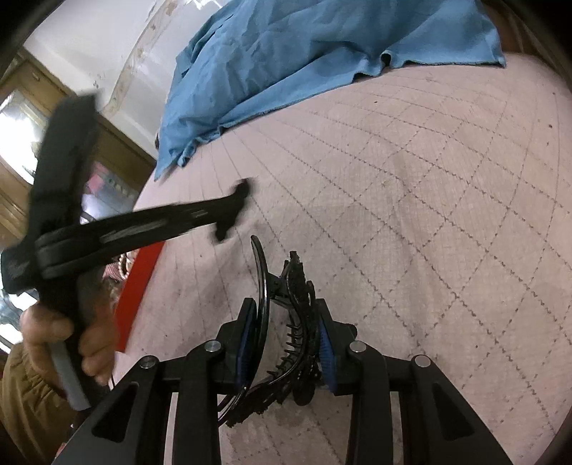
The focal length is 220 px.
How far is pixel 444,205 from where the picture was taken?
a: 11 cm
b: 6 cm
Answer:
a
How far is pixel 351,174 from where the picture was taken?
a: 17 cm
b: 77 cm
c: 8 cm
d: 36 cm
Answer:
a
How far is pixel 147,196 from where the picture was taken?
a: 42 cm
b: 69 cm
Answer:
b
